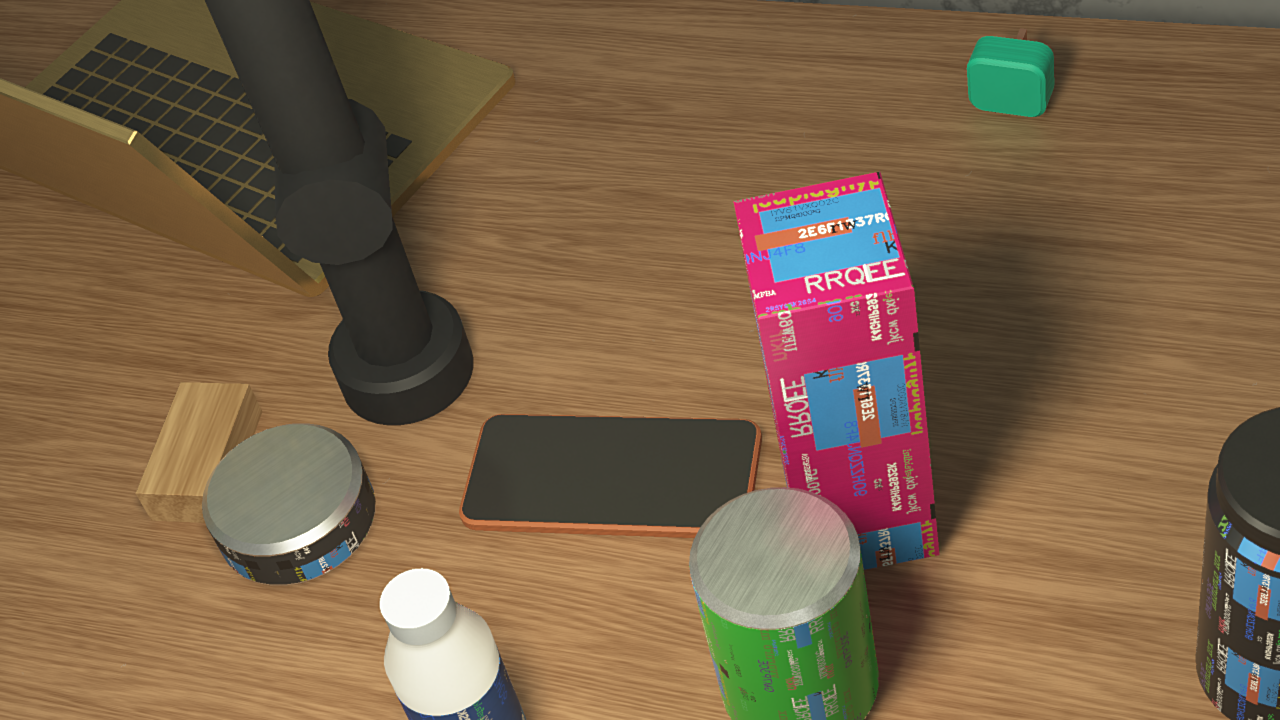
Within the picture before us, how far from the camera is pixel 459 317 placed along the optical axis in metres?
1.094

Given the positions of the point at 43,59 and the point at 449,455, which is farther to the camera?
the point at 43,59

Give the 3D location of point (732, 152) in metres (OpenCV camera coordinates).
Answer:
(0.055, -0.123, 1.189)

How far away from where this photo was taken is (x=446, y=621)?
845 mm

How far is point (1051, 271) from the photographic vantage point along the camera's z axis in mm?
1086

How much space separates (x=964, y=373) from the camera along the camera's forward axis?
1.050 m

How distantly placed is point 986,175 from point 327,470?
40.7cm

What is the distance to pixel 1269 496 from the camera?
2.591 feet

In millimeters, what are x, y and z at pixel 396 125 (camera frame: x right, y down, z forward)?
(-150, -144, 1237)

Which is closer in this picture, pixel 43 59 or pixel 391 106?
pixel 391 106

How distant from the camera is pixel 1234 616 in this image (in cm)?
83.2

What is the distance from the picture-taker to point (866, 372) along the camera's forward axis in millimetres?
871

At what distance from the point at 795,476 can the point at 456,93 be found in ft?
1.430

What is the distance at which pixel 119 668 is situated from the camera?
101.7cm

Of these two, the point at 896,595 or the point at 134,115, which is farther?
the point at 134,115

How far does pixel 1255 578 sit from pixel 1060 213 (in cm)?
35.4

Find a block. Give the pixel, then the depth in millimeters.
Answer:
[195, 447], 1073 millimeters

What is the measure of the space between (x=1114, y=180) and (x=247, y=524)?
509mm

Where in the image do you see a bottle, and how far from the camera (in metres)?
[443,654], 0.853 metres
